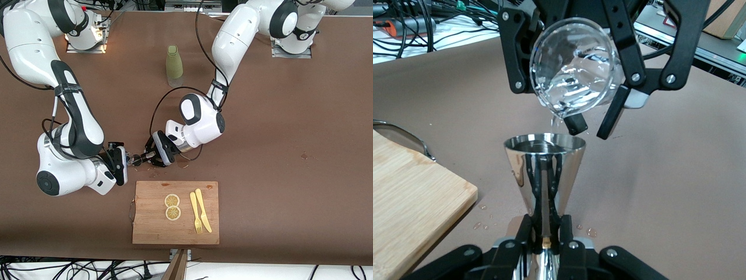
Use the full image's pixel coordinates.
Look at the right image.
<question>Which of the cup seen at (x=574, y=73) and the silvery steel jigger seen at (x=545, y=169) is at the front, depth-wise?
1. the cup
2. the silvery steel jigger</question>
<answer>2</answer>
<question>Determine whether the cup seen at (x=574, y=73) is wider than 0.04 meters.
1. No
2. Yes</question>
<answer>2</answer>
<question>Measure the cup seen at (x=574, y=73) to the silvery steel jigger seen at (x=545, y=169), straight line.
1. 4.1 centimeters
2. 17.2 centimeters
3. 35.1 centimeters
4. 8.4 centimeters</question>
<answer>4</answer>
